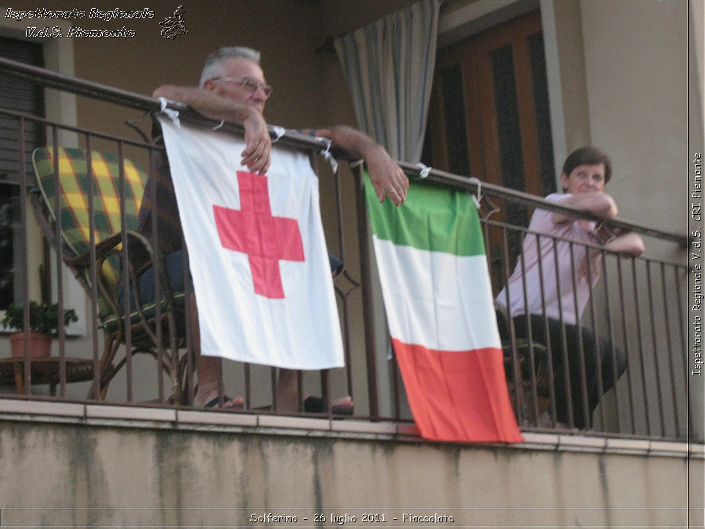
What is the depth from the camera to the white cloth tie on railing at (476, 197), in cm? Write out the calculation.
Opposite edges: (475, 177), (477, 209)
True span across the view ≈ 12.9 cm
Apparent span = sqrt((477 - 475)^2 + (209 - 177)^2) = 32 px
Focal length ≈ 2290 px
Distance = focal length * true span / apparent span = 2290 * 12.9 / 32 = 923.2 cm
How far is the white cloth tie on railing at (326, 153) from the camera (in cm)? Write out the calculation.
Opposite edges: (323, 137), (334, 174)
True span across the view ≈ 13.9 cm
Apparent span = sqrt((334 - 323)^2 + (174 - 137)^2) = 39 px
Distance = focal length * true span / apparent span = 2290 * 13.9 / 39 = 816.2 cm
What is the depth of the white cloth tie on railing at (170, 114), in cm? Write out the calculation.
Opposite edges: (159, 97), (180, 127)
True span across the view ≈ 11.7 cm
Apparent span = sqrt((180 - 159)^2 + (127 - 97)^2) = 37 px
Distance = focal length * true span / apparent span = 2290 * 11.7 / 37 = 724.1 cm
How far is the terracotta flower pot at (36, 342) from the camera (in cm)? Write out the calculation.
Opposite edges: (9, 340), (52, 340)
True span across the view ≈ 20.0 cm
Apparent span = 52 - 9 = 43 px
Distance = focal length * true span / apparent span = 2290 * 20.0 / 43 = 1065.1 cm
